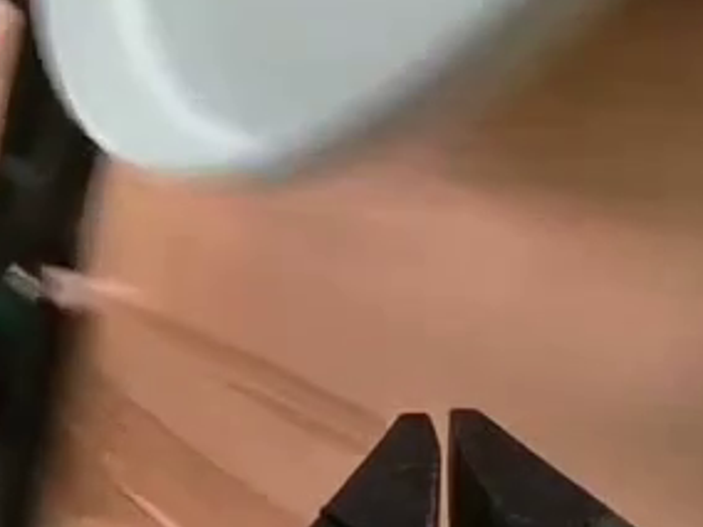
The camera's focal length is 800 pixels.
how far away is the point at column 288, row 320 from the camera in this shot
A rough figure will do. It's roughly 0.20 metres from the lens.
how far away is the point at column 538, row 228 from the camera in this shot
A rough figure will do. It's roughly 0.15 metres from the lens.
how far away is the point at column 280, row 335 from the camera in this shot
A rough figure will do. It's roughly 0.20 metres from the lens.
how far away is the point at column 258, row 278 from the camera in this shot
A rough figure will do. It's roughly 0.22 metres from the lens.
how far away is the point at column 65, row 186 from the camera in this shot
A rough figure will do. It's roughly 0.30 metres from the lens.
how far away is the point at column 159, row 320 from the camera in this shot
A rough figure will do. It's roughly 0.25 metres from the lens.
